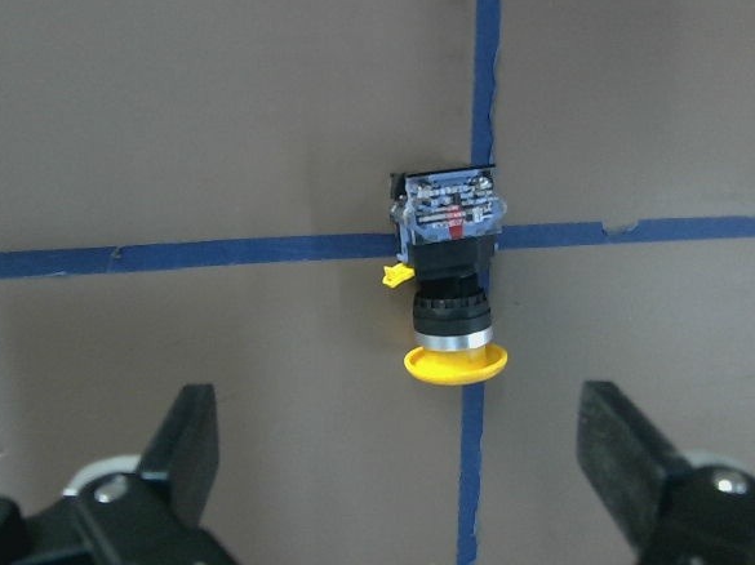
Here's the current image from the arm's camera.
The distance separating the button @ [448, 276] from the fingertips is 6.6 centimeters.
